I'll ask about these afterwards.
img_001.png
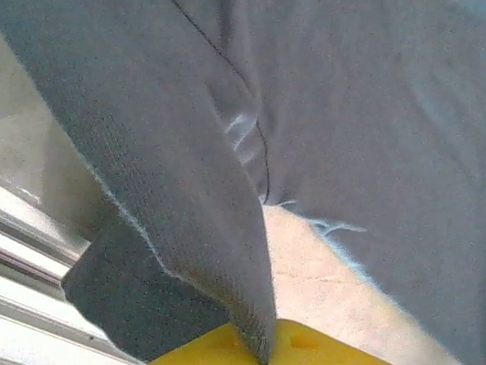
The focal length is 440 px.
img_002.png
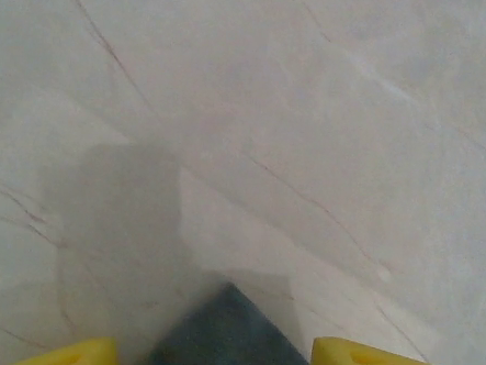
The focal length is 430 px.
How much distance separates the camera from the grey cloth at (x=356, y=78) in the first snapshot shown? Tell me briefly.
25.6 cm from the camera.
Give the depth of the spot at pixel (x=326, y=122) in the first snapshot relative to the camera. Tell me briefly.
I'd say 25.8 cm.
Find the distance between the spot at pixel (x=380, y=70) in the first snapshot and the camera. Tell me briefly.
That's 26.2 cm.
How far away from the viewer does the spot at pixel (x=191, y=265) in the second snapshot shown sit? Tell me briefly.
Maybe 9.8 cm.
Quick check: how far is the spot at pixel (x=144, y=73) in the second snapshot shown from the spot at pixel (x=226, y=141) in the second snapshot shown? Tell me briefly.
I'd say 2.4 cm.
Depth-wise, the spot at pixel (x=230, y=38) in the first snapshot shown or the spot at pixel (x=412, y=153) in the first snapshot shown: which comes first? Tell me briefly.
The spot at pixel (x=230, y=38) in the first snapshot shown.
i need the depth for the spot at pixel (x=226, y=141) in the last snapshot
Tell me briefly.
Depth: 10.1 cm.
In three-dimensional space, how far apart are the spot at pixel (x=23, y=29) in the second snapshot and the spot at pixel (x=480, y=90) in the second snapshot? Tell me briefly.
About 11.6 cm, straight-line.
